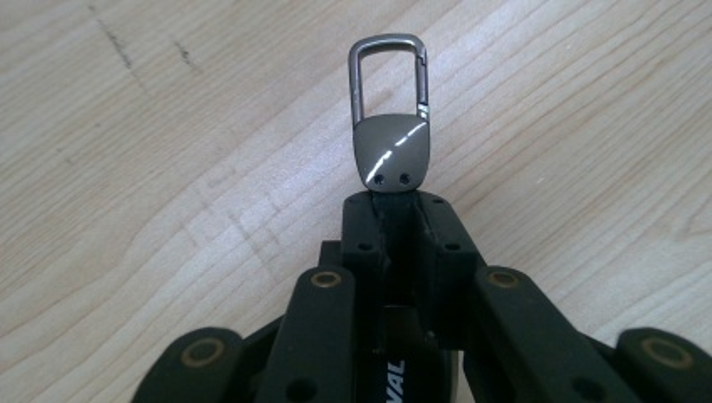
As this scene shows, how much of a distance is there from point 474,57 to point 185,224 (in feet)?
0.422

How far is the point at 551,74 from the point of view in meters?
0.136

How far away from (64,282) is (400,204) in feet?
0.458

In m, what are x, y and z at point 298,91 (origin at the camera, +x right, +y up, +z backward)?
(-0.022, 0.042, -0.139)

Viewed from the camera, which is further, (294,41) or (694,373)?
(294,41)

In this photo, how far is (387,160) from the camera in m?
0.099

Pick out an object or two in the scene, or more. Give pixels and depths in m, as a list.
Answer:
- grey metal carabiner clip (387,126): 0.098 m

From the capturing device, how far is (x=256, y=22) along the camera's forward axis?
139 millimetres

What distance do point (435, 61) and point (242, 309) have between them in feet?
0.399

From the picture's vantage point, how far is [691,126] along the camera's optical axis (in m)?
0.134

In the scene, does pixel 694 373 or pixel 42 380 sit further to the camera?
pixel 42 380

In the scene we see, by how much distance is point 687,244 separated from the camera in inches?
5.33

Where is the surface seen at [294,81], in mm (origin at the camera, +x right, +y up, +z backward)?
(-23, 46, -139)

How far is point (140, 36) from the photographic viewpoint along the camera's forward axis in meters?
0.141

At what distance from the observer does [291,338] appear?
0.192 ft

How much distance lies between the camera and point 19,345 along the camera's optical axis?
0.480 feet

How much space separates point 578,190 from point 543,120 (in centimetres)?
3.0
